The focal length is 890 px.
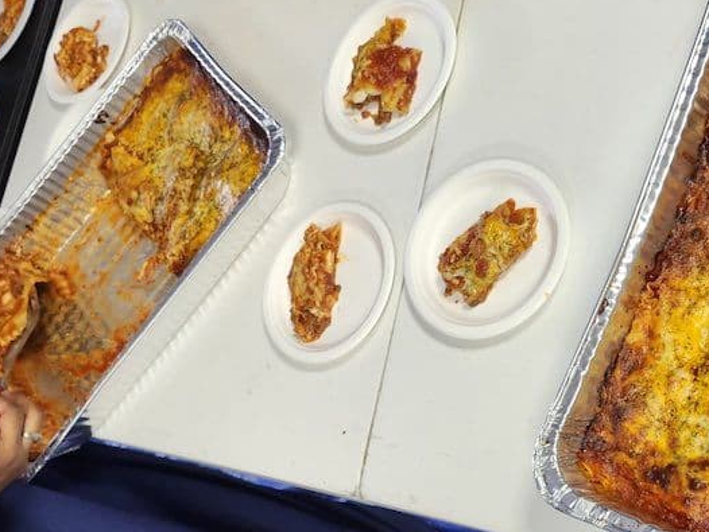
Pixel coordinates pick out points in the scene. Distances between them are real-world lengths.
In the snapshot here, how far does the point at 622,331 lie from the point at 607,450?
17 centimetres

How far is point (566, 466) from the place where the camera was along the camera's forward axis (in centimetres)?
122

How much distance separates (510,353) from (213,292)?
71 cm

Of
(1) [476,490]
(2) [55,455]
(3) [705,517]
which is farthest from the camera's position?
(2) [55,455]

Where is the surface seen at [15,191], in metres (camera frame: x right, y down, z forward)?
(-0.88, -0.19, 2.39)

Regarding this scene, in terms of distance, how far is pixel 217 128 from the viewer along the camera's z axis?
190 centimetres

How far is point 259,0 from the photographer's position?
2.05 meters

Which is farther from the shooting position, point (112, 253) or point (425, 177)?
point (112, 253)

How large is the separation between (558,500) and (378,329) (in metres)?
0.54

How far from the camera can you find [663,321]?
1.26 metres

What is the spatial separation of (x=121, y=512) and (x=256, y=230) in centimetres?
61

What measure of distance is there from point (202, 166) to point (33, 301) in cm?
47

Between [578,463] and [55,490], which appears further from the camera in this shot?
[55,490]

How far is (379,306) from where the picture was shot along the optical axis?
1614 millimetres

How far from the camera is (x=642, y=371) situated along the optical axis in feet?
4.12

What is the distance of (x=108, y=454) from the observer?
1.96 m

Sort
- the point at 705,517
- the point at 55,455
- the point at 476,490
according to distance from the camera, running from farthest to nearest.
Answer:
1. the point at 55,455
2. the point at 476,490
3. the point at 705,517

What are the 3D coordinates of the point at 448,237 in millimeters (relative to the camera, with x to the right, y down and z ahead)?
(167, -50, 1569)

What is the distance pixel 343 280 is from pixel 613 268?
2.01 feet

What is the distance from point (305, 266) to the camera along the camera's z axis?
1741 mm

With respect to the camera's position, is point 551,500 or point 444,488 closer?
point 551,500

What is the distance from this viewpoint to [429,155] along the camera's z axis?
5.48 ft

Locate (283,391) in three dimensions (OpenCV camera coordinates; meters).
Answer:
(-0.13, 0.24, 1.72)
